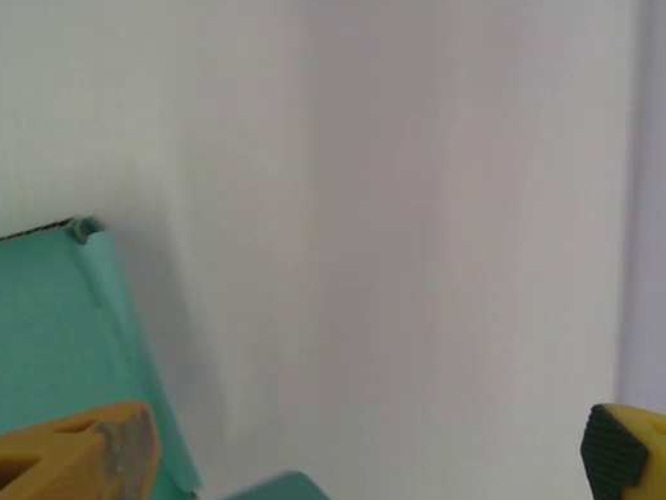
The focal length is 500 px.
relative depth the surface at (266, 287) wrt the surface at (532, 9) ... -3 inches
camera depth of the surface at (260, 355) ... 10 inches
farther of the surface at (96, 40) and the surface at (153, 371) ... The surface at (153, 371)
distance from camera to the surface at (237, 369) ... 9 inches
